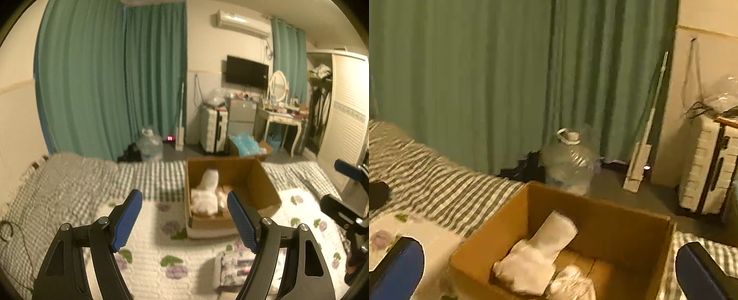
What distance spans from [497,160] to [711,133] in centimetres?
132.5

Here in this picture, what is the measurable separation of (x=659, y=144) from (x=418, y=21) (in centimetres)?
173.7

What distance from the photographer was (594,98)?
227.2cm

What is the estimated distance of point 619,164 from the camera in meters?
2.340

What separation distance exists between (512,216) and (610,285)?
174mm

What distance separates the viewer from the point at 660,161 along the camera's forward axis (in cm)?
212.7

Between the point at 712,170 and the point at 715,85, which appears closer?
the point at 712,170

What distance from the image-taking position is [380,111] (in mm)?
1065

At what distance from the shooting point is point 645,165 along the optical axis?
2189 mm

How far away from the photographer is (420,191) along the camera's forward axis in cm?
59.7

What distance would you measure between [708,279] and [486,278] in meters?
0.353

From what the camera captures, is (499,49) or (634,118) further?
(634,118)

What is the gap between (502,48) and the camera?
169.9 centimetres

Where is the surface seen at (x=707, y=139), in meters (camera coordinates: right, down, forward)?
(0.867, -0.060, 1.554)

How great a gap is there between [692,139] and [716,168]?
0.870 feet

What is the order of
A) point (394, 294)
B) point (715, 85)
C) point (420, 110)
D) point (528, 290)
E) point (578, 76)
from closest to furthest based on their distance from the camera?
point (394, 294) < point (528, 290) < point (420, 110) < point (715, 85) < point (578, 76)

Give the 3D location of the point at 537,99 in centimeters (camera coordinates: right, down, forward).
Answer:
(-11.8, -37.6, 223.5)

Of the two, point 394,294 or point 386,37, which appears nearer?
point 394,294

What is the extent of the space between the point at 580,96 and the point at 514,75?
62.5cm

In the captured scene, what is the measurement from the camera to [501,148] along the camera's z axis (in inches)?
77.36

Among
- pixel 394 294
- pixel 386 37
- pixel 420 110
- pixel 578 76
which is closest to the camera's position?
pixel 394 294

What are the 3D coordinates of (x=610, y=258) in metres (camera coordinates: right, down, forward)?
(0.087, 0.164, 0.433)

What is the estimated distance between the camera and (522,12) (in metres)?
1.784
